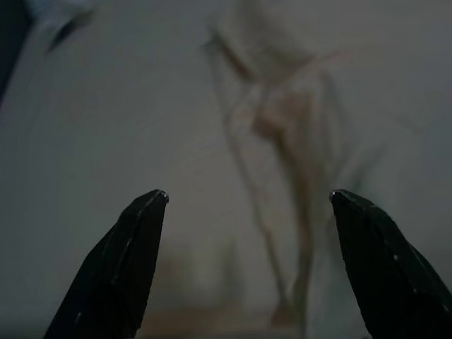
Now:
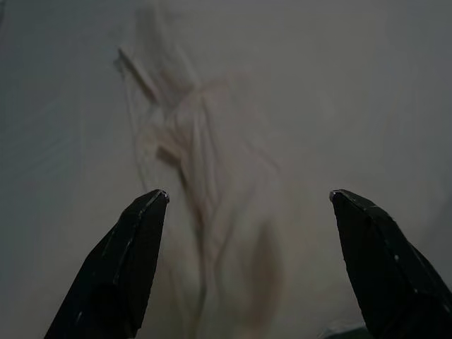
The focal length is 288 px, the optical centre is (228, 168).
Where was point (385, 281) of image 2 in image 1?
on the gripper
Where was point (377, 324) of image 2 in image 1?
on the gripper
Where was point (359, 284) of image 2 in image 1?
on the gripper
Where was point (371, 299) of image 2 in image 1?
on the gripper
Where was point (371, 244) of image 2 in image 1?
on the gripper
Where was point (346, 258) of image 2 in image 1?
on the gripper
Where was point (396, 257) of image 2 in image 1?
on the gripper
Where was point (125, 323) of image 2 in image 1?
on the gripper
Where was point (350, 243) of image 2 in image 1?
on the gripper
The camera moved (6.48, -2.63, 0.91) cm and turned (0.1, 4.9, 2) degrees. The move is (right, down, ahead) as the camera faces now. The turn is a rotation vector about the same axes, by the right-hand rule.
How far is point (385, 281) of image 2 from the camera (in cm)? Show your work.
Same point in image 1: it moves with the camera, so can't triangulate
Depth by eye ≈ 7.5 cm
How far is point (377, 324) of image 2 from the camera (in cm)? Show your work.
Same point in image 1: it moves with the camera, so can't triangulate
Depth by eye ≈ 8.0 cm
